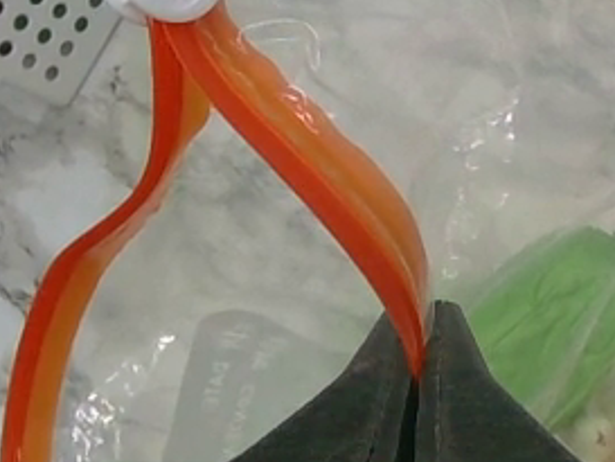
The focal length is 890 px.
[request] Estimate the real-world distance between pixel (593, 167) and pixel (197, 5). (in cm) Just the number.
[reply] 26.3
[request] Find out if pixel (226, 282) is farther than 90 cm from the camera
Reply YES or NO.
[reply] NO
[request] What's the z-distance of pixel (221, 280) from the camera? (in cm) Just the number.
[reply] 42.6
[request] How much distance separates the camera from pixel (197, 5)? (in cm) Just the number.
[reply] 11.1
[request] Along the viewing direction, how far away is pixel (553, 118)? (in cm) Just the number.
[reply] 35.6
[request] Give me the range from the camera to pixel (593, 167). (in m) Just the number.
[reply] 0.341
